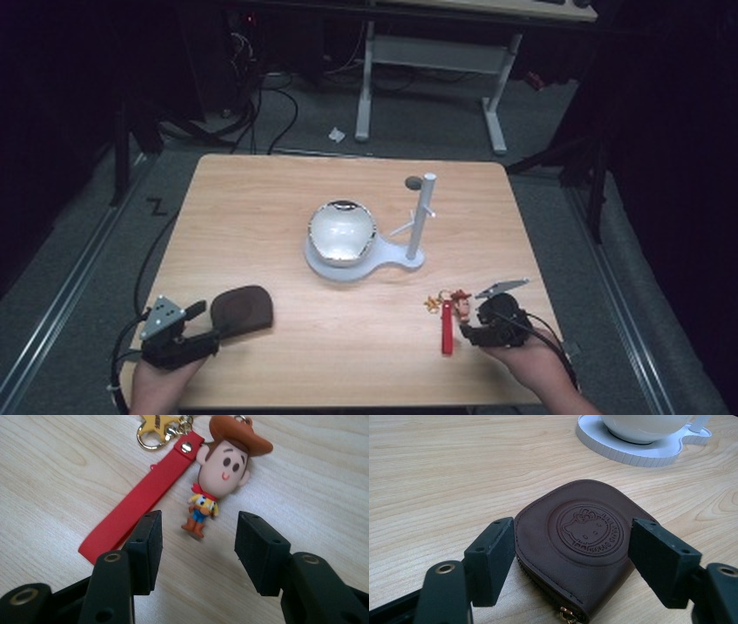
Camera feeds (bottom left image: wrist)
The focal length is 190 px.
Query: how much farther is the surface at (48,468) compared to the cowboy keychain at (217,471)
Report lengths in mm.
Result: 26 mm
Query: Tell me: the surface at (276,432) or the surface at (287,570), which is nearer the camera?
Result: the surface at (287,570)
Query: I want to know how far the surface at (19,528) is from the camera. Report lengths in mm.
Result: 128 mm
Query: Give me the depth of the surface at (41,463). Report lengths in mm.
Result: 135 mm
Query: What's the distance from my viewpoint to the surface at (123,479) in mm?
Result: 132 mm
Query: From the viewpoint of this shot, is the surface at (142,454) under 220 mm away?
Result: yes
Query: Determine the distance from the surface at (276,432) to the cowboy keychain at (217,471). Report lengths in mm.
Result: 65 mm
